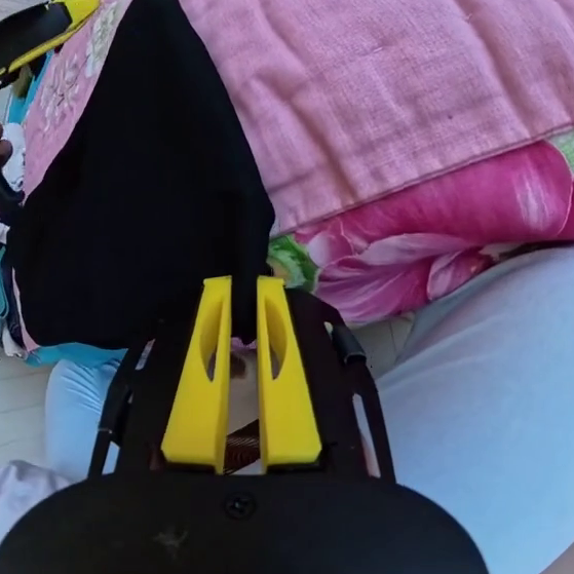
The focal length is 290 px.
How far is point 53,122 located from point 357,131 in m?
0.676

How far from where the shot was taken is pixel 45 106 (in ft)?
1.541

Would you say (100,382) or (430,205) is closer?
(430,205)

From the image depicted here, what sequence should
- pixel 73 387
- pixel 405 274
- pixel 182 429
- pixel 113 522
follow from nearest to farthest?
pixel 113 522
pixel 182 429
pixel 405 274
pixel 73 387

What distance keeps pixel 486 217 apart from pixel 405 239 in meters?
0.044

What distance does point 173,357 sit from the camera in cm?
7.9

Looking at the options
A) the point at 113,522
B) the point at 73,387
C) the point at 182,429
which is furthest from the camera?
the point at 73,387

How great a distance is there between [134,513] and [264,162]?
6.56 inches

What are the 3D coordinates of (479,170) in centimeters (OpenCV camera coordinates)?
(9.1, -5.2, 11.3)

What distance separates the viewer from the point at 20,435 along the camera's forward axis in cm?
98.0

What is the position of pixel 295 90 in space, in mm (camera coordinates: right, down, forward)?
(8, -106, 136)

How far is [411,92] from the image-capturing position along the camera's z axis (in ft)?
0.368

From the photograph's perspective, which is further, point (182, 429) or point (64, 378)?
point (64, 378)

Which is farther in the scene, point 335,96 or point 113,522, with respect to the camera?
point 335,96

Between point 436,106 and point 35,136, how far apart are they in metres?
0.897

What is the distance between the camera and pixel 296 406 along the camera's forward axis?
0.231 ft

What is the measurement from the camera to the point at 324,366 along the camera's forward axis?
0.271 ft

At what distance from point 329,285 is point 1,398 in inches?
72.06

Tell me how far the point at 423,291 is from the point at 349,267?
0.061 metres

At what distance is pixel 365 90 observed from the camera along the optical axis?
4.75 inches

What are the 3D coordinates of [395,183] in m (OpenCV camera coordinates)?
(0.054, -0.049, 0.131)

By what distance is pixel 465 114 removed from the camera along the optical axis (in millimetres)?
105

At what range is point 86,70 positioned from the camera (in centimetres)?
33.7
